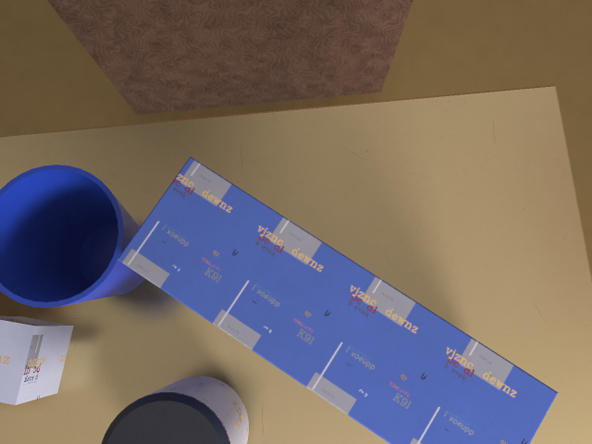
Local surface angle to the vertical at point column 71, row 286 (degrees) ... 6°
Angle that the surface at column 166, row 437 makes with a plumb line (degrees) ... 90°
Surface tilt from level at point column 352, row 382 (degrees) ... 0°
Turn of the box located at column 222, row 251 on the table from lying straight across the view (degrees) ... 33°
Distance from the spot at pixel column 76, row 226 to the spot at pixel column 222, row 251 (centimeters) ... 16.3 centimeters
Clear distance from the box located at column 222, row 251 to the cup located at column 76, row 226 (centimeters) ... 0.5 centimeters
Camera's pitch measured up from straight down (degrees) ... 10°
